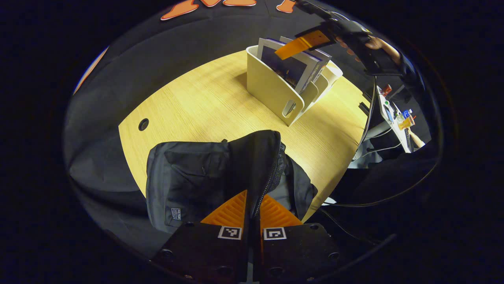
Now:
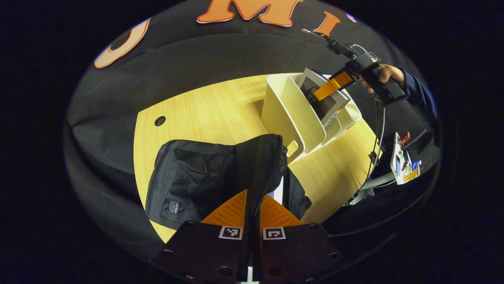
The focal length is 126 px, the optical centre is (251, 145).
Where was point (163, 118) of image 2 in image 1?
[145, 120]
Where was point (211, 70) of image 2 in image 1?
[181, 59]
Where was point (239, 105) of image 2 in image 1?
[220, 83]
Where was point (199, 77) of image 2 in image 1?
[170, 69]
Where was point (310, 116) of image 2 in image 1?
hidden
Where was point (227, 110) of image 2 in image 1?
[210, 91]
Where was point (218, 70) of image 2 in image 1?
[188, 56]
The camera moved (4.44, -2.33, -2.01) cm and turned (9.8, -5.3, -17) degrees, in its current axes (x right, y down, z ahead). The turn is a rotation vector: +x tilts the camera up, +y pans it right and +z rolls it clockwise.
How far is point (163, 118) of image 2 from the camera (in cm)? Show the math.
In image 1: (145, 120)
Lens distortion: too large to triangulate
Estimated depth ≈ 42.9 cm
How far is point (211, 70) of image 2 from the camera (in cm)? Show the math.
In image 1: (181, 59)
Lens distortion: too large to triangulate
Estimated depth ≈ 44.2 cm
